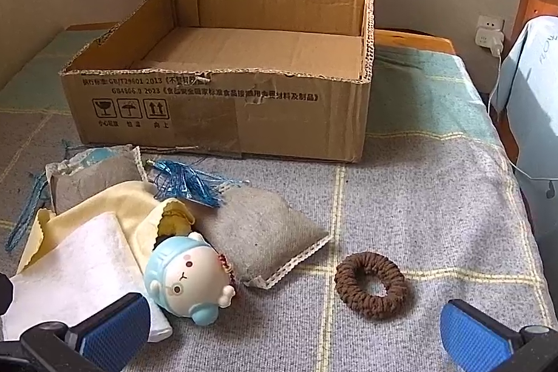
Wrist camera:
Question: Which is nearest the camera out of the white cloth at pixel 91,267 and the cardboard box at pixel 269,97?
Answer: Pretty sure it's the white cloth.

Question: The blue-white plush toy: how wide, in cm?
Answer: Best guess: 5.0 cm.

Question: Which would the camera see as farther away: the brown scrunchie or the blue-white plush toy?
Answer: the brown scrunchie

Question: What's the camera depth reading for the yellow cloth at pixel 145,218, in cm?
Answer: Close to 28.4 cm.

